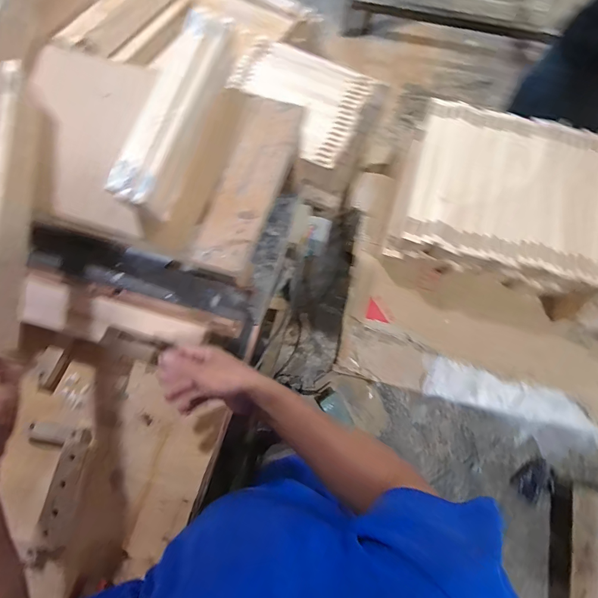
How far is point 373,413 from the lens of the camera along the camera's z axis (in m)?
1.417

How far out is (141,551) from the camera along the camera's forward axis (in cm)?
56.0

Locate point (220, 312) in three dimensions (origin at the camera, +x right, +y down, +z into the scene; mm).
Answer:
(-129, 22, 615)

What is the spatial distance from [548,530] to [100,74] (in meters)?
1.892

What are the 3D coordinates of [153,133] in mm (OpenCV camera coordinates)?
(-207, -235, 535)

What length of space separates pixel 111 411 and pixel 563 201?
3.157ft

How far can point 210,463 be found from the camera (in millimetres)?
621

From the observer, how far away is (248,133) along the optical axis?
0.630 meters

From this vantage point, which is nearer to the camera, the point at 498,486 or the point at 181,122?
the point at 181,122

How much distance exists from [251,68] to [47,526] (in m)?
1.123

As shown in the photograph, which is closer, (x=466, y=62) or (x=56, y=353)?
(x=56, y=353)

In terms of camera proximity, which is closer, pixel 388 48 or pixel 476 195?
pixel 476 195

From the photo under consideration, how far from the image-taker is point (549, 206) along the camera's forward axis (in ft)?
2.553

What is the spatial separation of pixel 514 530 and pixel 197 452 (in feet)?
4.428

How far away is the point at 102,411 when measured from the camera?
624 mm

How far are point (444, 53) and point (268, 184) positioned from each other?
2251 mm

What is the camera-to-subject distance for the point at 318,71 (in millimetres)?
1183

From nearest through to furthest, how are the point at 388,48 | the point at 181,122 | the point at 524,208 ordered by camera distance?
the point at 181,122
the point at 524,208
the point at 388,48

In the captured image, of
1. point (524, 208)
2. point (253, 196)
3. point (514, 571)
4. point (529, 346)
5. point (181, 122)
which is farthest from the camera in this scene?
point (514, 571)

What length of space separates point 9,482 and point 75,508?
0.132 m

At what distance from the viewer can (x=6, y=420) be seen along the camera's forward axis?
16.79 inches

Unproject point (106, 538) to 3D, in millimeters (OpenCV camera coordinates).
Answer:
(-288, 357, 561)

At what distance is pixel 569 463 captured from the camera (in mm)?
1465
